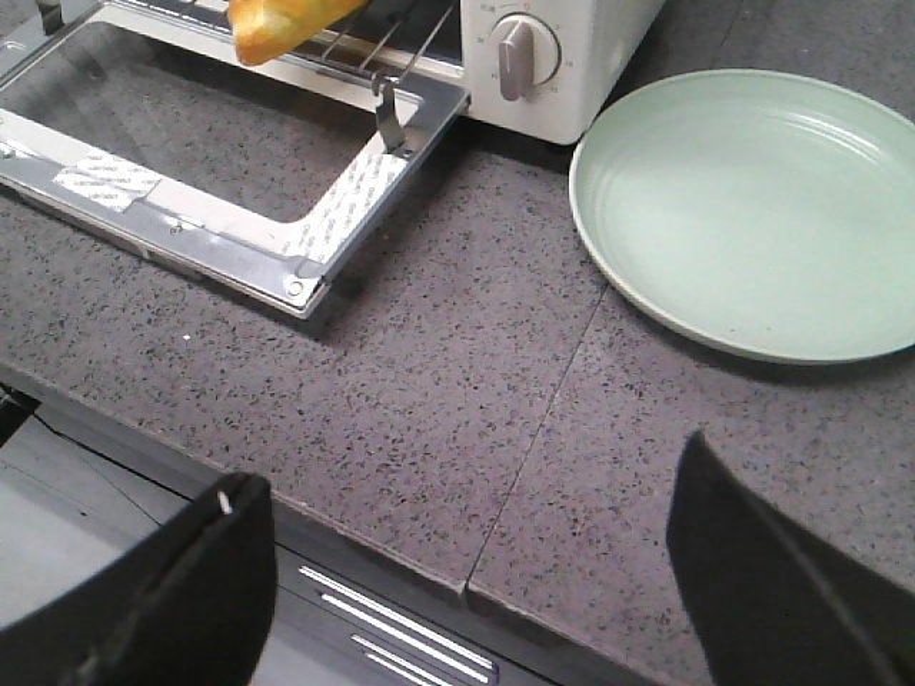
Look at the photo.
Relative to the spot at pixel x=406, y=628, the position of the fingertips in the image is higher.
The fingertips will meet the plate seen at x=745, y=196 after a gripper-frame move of 15.1 centimeters right, 0.3 centimeters up and 28.3 centimeters forward.
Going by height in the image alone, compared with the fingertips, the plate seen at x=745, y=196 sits higher.
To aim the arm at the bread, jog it 9.3 centimeters left and 8.6 centimeters up.
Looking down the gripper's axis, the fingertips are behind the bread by 26.6 centimeters.
